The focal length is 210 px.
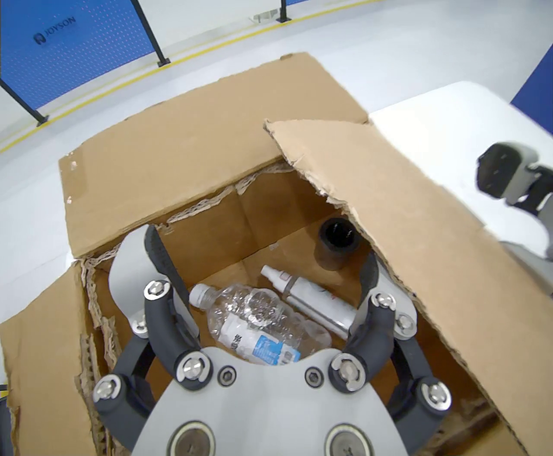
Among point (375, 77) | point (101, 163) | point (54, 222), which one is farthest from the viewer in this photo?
point (375, 77)

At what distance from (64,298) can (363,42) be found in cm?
269.9

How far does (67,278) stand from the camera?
165mm

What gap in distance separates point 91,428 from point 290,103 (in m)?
0.316

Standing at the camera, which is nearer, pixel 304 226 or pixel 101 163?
pixel 101 163

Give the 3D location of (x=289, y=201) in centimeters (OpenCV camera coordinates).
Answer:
(2.6, -3.7, 25.1)

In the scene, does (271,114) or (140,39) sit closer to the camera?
(271,114)

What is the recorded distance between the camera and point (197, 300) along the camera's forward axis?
0.835 ft

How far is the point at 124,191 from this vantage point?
18.7cm

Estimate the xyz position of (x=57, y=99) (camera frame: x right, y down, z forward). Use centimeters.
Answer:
(-210.9, -133.4, 185.9)

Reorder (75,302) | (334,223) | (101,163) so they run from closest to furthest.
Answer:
(75,302), (101,163), (334,223)

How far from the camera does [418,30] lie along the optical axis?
1862 millimetres

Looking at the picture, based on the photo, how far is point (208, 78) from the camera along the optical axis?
1.800 m

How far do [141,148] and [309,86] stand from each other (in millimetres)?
188

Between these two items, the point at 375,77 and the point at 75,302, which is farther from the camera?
the point at 375,77

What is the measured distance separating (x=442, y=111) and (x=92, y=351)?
682mm

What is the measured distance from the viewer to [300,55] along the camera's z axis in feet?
0.768

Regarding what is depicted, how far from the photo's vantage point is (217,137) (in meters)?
0.203

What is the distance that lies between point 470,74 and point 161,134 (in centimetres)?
253.0

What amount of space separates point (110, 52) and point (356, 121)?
9.057 feet

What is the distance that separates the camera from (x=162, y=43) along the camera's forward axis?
1.923 metres

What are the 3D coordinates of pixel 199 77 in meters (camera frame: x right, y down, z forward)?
(-0.628, -1.418, 1.828)

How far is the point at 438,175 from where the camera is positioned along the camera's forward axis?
359 millimetres
